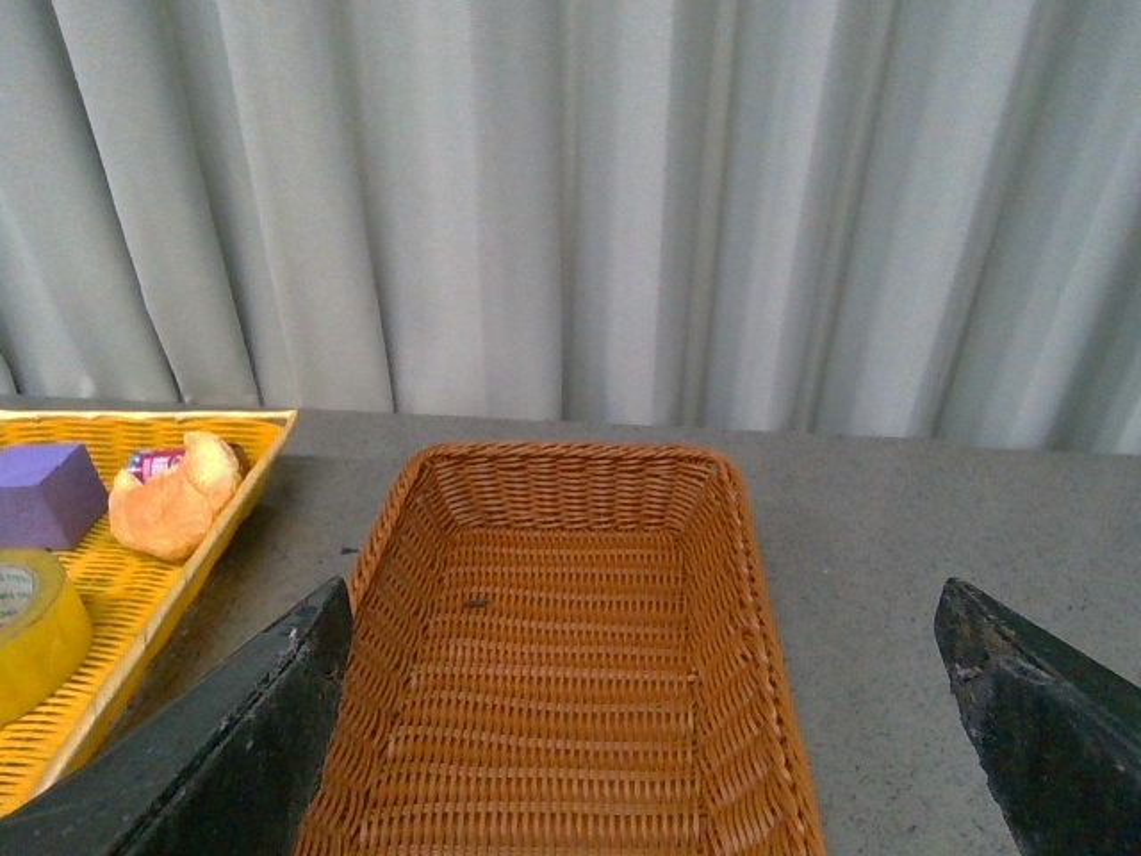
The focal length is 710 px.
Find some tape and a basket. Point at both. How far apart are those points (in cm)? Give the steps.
Tape: at (45, 625), depth: about 41.0 cm
Basket: at (564, 676), depth: about 42.0 cm
Gap in the image plane: about 30.4 cm
Depth gap = 42.0 - 41.0 = 1.0 cm
Straight-line distance = sqrt(gap in the image plane^2 + depth gap^2) = sqrt(30.4^2 + 1.0^2) = 30.4 cm
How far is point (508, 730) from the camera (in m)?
0.39
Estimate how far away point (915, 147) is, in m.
0.57
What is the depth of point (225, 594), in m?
0.50
